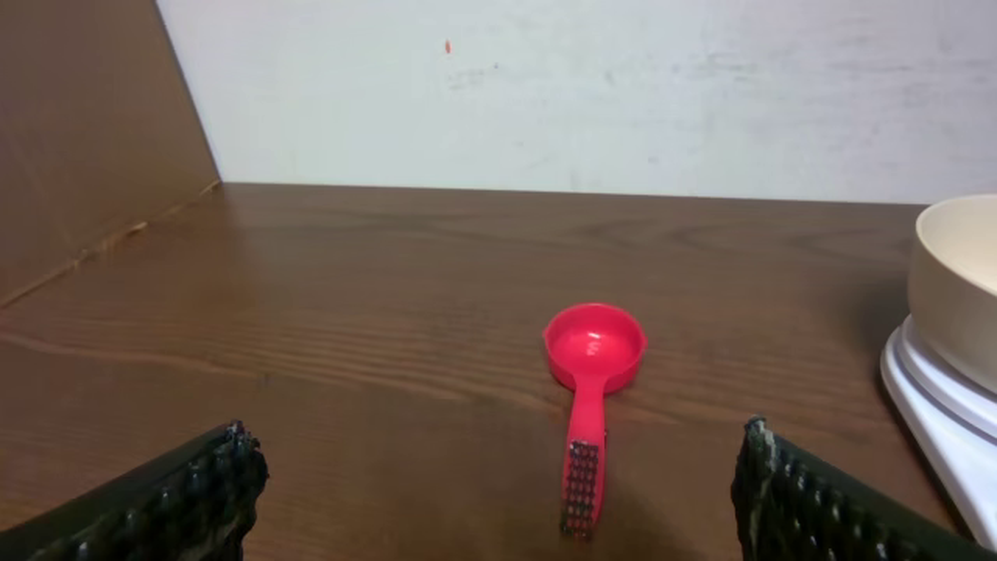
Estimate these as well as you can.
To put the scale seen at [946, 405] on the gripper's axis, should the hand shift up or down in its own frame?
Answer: down
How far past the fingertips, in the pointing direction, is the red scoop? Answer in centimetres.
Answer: 23.1 cm
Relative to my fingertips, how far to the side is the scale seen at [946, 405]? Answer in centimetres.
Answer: right: 24.1 cm
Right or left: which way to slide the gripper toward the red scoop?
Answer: right
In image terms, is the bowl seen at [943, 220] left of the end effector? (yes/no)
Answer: no
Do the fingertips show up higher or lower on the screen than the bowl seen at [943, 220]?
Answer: lower
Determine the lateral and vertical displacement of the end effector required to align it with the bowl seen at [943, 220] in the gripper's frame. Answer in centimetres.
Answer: right: 27.4 cm, down: 3.1 cm
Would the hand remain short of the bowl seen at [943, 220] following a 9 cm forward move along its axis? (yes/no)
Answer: yes
